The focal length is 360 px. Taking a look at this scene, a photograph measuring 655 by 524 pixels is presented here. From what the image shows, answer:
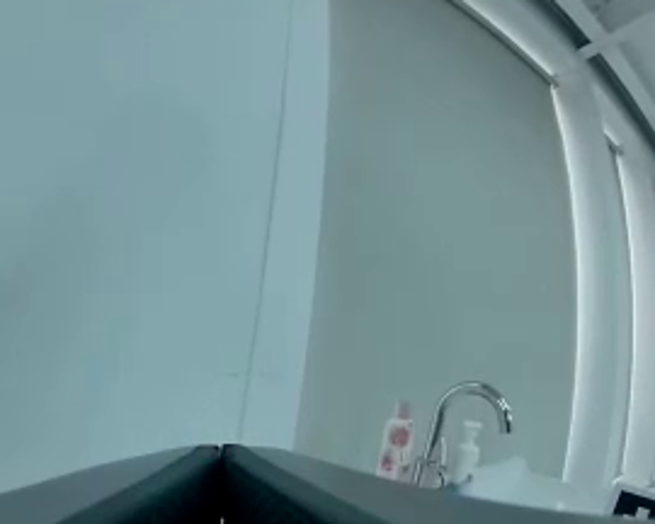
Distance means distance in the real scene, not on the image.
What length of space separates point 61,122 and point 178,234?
262mm

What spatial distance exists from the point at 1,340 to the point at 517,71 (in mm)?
2393

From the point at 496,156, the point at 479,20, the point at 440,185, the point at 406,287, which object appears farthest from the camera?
the point at 479,20

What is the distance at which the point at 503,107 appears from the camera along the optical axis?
5.373 feet

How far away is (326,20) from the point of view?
833 millimetres

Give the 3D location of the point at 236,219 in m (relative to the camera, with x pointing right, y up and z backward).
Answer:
(-0.147, 0.071, -0.589)

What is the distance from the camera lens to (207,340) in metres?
0.519

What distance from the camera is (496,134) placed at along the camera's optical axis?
153.3cm

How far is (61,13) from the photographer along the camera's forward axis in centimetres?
47.1

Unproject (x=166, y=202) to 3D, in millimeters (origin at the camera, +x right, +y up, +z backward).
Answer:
(-245, 95, -524)

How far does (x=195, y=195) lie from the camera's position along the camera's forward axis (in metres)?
0.554

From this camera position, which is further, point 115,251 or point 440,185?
point 440,185

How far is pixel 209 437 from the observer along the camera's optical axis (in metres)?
0.492

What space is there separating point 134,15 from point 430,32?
1261 millimetres

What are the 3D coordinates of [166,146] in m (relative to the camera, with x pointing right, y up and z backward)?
(-0.254, 0.193, -0.541)

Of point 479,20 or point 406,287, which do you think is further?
point 479,20

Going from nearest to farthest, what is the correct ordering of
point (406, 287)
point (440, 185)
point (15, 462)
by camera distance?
point (15, 462)
point (406, 287)
point (440, 185)

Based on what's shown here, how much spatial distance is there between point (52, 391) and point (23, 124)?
0.408m

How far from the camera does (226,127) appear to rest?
61.4 centimetres

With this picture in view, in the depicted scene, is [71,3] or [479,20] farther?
[479,20]

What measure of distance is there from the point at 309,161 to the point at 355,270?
339 mm

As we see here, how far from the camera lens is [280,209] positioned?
64.4 cm

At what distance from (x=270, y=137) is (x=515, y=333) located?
3.896ft
